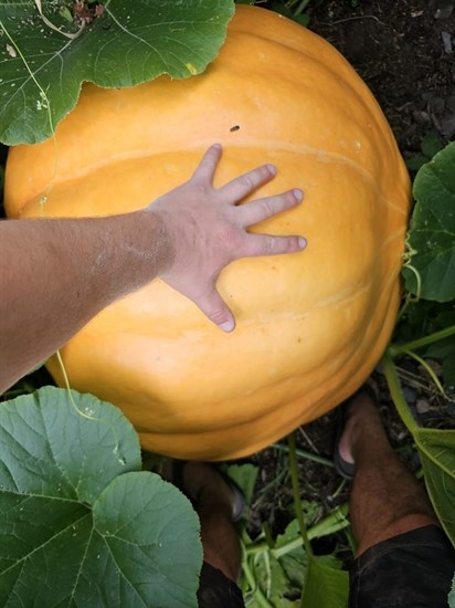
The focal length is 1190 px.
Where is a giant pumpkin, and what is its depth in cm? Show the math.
Position in the image: (267, 297)
Edge pixels: (218, 457), (257, 9)
Size in the image = √((257 - 218)² + (457 - 9)²) = 450 px
Actual size ≈ 64.0 cm
Depth = focal length × actual size / size in the image = 1190 × 64.0 / 450 = 169.2 cm
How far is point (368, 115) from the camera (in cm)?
181.2
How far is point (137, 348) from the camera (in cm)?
167.4
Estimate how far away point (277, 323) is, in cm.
167.5
